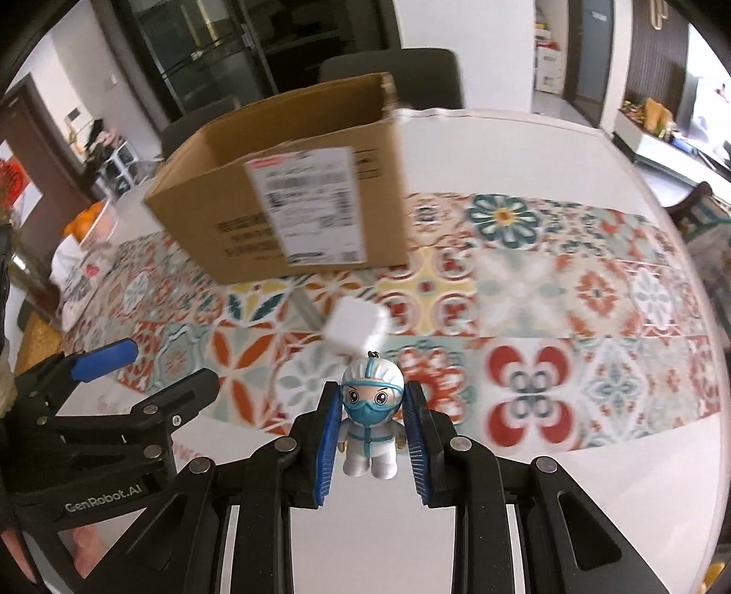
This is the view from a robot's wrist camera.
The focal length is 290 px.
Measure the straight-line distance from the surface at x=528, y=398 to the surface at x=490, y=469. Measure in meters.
Around 0.170 meters, point to point.
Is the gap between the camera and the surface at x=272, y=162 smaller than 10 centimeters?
no
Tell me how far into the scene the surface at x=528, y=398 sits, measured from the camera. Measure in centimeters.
The surface at x=528, y=398 sits about 19.3 centimeters away.
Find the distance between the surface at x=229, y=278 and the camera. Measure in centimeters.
That's 31.0 centimeters.
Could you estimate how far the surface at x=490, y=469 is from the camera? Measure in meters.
It's about 0.059 meters away.
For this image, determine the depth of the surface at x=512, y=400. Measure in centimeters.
I'd say 19.6 centimeters.
